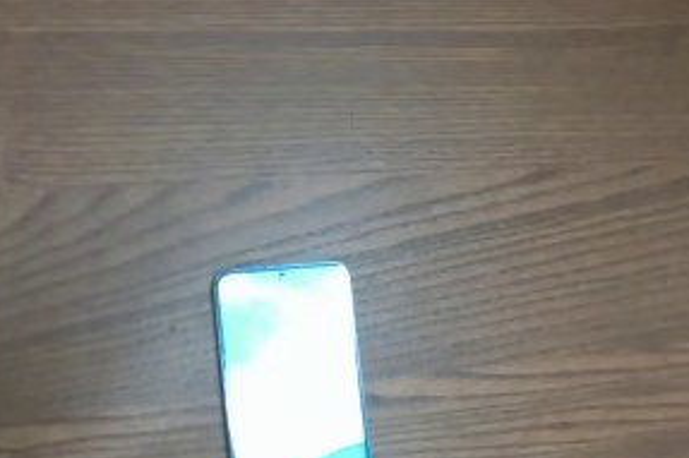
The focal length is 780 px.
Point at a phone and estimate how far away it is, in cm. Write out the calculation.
Position in the image: (294, 396)
Opposite edges: (226, 421), (364, 405)
Apparent size = √((364 − 226)² + (421 − 405)²) = 139 px
Physical size ≈ 7.6 cm
Distance from the camera = focal length × physical size ÷ apparent size = 780 × 7.6 ÷ 139 = 42.6 cm
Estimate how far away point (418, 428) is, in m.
0.448
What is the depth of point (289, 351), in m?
0.427
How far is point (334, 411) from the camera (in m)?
0.428
